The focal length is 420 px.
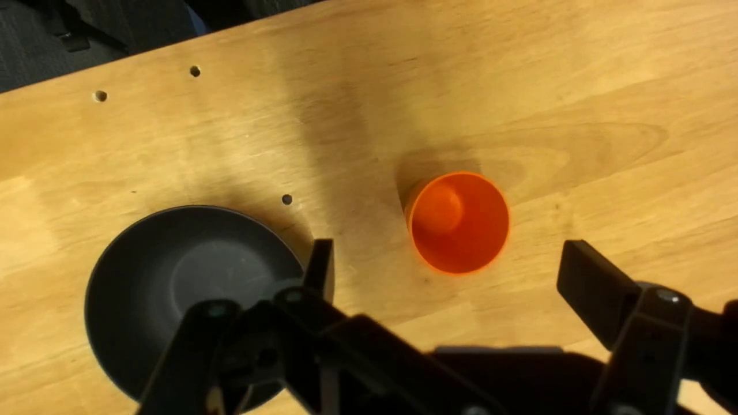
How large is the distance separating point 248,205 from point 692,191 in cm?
42.1

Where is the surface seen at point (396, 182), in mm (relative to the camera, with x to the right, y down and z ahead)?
(24, -25, 386)

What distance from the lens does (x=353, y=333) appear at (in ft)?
0.301

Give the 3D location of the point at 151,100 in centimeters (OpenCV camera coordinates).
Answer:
(-18.6, -9.3, 36.0)

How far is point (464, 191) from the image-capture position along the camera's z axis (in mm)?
371

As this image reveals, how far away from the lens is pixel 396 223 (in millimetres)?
391

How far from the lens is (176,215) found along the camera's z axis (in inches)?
12.59

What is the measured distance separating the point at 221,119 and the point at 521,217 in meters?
0.287

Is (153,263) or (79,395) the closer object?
(153,263)

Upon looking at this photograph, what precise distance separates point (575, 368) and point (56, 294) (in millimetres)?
434

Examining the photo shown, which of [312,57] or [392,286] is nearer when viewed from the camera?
[312,57]

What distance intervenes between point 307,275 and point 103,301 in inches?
11.13

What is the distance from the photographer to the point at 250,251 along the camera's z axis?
374mm

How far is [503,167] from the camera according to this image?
0.392 m

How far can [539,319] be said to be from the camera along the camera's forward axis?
1.360 feet

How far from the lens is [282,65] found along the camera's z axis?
365 millimetres

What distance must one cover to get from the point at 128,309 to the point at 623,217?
17.91 inches

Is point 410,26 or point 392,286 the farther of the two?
point 392,286

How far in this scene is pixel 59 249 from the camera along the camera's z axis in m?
0.372

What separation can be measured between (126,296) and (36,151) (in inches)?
5.79

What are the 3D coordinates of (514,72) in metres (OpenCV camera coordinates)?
(0.130, -0.123, 0.381)
